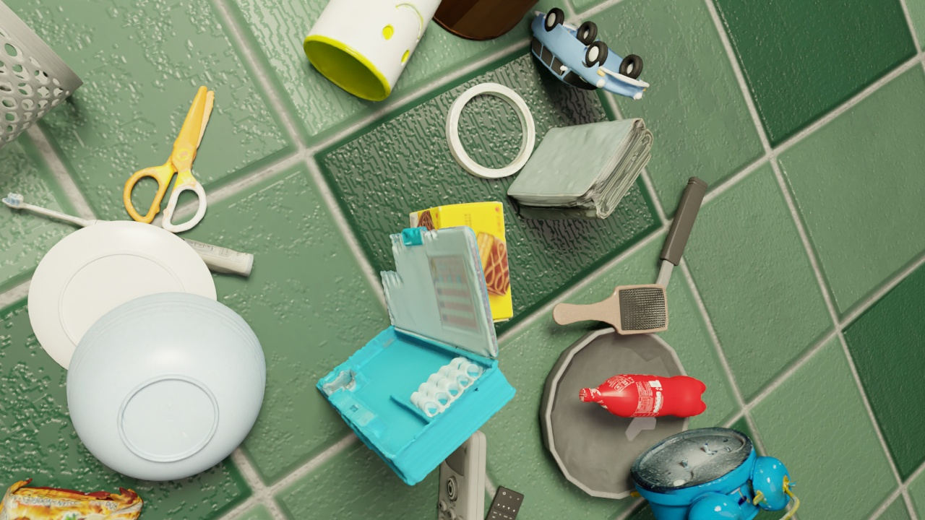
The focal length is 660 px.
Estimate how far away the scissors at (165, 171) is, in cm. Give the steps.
Edge pixels: (214, 96), (126, 210)
Physical size across the line of sight ≈ 11.9 cm
Apparent size = √((214 − 126)² + (210 − 96)²) = 144 px
Distance from the camera = focal length × physical size ÷ apparent size = 660 × 11.9 ÷ 144 = 54.5 cm
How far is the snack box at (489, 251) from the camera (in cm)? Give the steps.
Edge pixels: (495, 201), (495, 322)
Physical size across the line of sight ≈ 11.1 cm
Apparent size = 322 − 201 = 121 px
Distance from the camera = focal length × physical size ÷ apparent size = 660 × 11.1 ÷ 121 = 60.5 cm
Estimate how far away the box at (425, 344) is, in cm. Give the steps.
Edge pixels: (317, 388), (476, 238)
Physical size across the line of sight ≈ 17.0 cm
Apparent size = √((476 − 317)² + (388 − 238)²) = 219 px
Distance from the camera = focal length × physical size ÷ apparent size = 660 × 17.0 ÷ 219 = 51.2 cm
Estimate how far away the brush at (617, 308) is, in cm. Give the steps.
Edge pixels: (552, 316), (667, 307)
Physical size across the line of sight ≈ 11.5 cm
Apparent size = √((667 − 552)² + (316 − 307)²) = 115 px
Distance from the camera = focal length × physical size ÷ apparent size = 660 × 11.5 ÷ 115 = 66.0 cm
